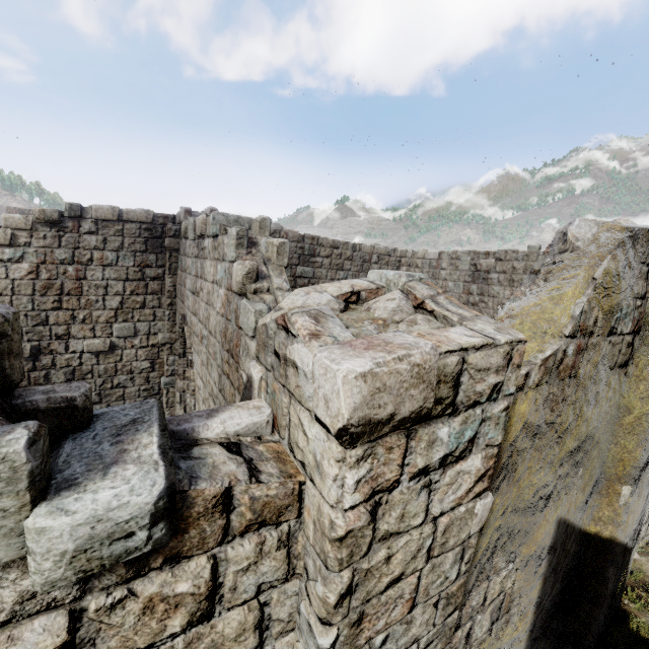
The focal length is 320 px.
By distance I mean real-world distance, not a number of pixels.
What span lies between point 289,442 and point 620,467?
490cm

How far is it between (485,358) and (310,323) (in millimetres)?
989

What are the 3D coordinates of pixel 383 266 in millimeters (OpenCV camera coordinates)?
(2611, -2566, 14281)

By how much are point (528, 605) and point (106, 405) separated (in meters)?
11.0

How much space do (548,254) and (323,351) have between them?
351 centimetres

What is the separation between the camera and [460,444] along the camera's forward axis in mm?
1905

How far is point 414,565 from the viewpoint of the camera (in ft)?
6.55

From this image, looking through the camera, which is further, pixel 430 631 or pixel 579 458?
pixel 579 458

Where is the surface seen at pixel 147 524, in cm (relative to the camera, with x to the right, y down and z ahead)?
(-74, 84, 136)

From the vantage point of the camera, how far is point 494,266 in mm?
11188

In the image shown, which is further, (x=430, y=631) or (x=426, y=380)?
(x=430, y=631)

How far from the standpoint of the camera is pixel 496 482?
9.23 feet

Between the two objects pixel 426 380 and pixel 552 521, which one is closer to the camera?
pixel 426 380

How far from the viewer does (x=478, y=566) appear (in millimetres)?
2996

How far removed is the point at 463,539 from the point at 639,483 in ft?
13.1

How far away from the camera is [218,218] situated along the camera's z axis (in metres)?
5.29

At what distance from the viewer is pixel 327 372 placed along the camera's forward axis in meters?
1.45

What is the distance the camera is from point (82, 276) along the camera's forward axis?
894 cm

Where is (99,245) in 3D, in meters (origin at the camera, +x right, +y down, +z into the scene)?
(-6.21, -2.17, 8.98)

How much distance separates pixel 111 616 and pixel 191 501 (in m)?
0.57

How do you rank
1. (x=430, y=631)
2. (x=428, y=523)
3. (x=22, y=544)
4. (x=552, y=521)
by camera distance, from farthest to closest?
1. (x=552, y=521)
2. (x=430, y=631)
3. (x=428, y=523)
4. (x=22, y=544)

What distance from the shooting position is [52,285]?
866 cm

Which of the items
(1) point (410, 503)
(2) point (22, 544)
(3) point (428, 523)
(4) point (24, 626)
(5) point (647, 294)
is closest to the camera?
(2) point (22, 544)
